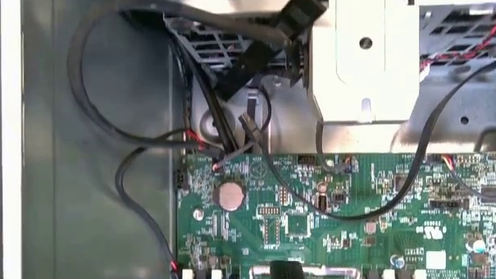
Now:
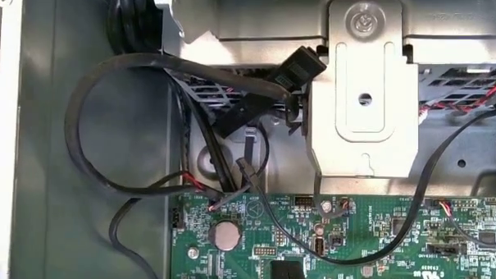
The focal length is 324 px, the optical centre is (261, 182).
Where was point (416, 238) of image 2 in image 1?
[419, 194]
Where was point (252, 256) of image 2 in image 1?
[256, 216]
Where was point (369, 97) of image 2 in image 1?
[370, 41]
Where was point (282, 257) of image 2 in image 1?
[286, 217]
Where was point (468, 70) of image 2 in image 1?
[471, 11]
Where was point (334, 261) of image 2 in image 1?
[338, 217]
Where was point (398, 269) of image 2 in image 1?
[401, 226]
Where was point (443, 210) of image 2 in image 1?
[445, 165]
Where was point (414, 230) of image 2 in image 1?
[416, 187]
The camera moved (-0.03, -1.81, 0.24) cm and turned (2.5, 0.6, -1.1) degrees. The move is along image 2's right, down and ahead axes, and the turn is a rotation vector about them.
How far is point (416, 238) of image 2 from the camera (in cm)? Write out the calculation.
In image 1: (419, 194)
Lens distortion: small
Without the rotation = (419, 194) rotated by (-2.5, -0.6, 1.1) degrees = (415, 211)
Parallax in y = 211 − 238 = -27 px
Pixels from centre = 211 − 182 = 29 px
Depth = (focal length × move down − pixels from centre × move ahead) / parallax = (324 × (-1.81) − 29 × 0.24) / (-27) = (-586.44 − 6.96) / (-27) = -593.4 / (-27) = 22.0 cm
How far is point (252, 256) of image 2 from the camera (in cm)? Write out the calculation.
In image 1: (256, 216)
Lens distortion: small
Without the rotation = (256, 216) rotated by (-2.5, -0.6, 1.1) degrees = (252, 230)
Parallax in y = 230 − 256 = -26 px
Pixels from centre = 230 − 182 = 48 px
Depth = (focal length × move down − pixels from centre × move ahead) / parallax = (324 × (-1.81) − 48 × 0.24) / (-26) = (-586.44 − 11.52) / (-26) = -597.96 / (-26) = 23.0 cm
